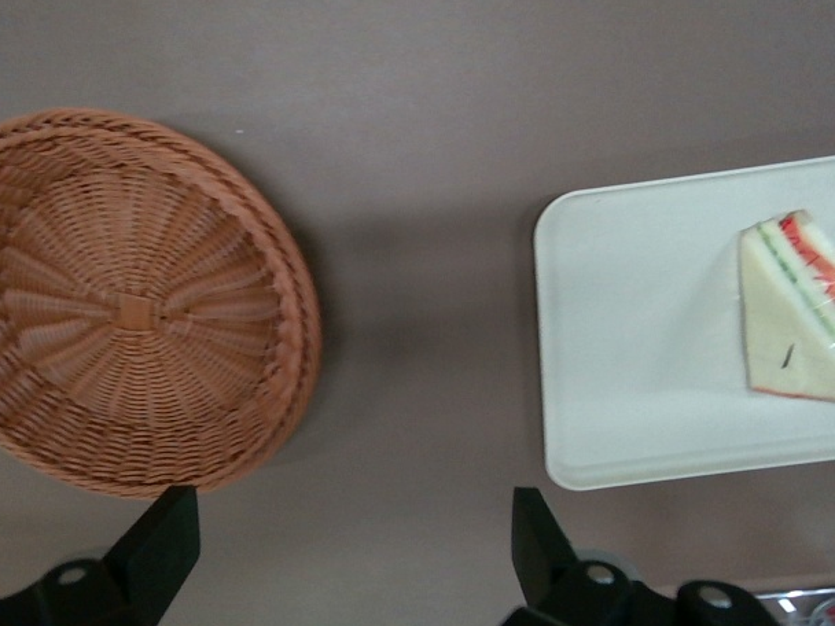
From the fingertips, how far forward (along the gripper axis) is the cream tray at pixel (x=629, y=331)? Reply in plain English. That'd be 11.0 in.
Left or right of the claw is the cream tray at pixel (x=629, y=331)? Reply in plain English. That's right.
Report the sandwich at pixel (x=790, y=315)'s offset above or below the gripper's aim line in the gripper frame. Reply in plain English. A correction of 0.5 in up.
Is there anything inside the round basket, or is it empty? The basket is empty.
does the gripper need to shift left to line up with the reddish-brown woven basket at pixel (x=136, y=302) yes
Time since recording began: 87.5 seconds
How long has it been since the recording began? It has been 87.5 seconds since the recording began.
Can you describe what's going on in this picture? A round woven basket sits on the left of a plain grey-brown surface, and a white rectangular tray holding a sandwich wedge is on the right. Two black gripper fingers reach in from the bottom edge, and part of a clear, shiny object shows in the bottom right corner.
